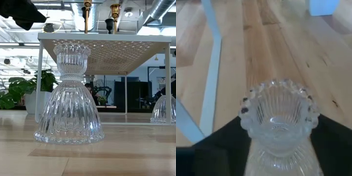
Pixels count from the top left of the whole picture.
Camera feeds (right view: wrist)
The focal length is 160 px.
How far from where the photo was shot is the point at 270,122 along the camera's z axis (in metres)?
0.09

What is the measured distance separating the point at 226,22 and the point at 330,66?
26.2 cm

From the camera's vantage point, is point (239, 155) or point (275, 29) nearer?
point (239, 155)

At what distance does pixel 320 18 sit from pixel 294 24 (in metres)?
0.06

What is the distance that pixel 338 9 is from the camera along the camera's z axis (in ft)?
1.22

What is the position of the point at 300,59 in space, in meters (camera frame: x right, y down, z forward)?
(0.057, -0.045, 0.248)

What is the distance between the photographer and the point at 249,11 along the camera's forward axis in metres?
0.41

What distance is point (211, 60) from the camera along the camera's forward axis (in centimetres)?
26.2

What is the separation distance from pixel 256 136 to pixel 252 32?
11.07 inches

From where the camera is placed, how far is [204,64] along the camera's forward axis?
25.9cm

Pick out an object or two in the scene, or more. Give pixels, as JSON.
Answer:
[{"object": "cup", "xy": [256, 141]}]

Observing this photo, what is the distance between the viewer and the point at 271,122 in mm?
94

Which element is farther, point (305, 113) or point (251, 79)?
point (251, 79)

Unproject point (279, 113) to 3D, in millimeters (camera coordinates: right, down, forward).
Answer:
(9, 14, 91)

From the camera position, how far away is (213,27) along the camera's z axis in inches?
11.56

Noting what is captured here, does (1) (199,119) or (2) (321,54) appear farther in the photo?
(2) (321,54)

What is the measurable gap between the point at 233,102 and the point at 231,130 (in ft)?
0.41

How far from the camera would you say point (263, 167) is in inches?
5.38
